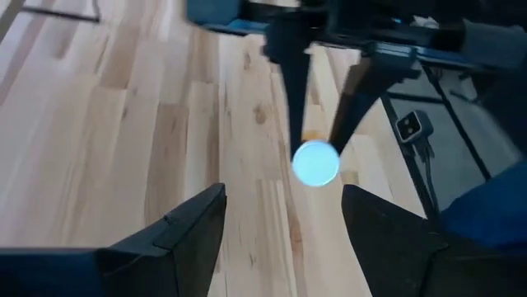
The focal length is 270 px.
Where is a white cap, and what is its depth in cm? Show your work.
Pixel: (315, 157)
Opposite edges: (299, 180), (332, 147)
Size in the image = √((332 − 299)² + (180 − 147)²) = 47 px
Actual size ≈ 2.6 cm
Distance from the camera = focal length × actual size / size in the image = 270 × 2.6 / 47 = 14.9 cm
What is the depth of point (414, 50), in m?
0.15
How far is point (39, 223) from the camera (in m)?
0.28
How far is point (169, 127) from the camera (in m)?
0.38
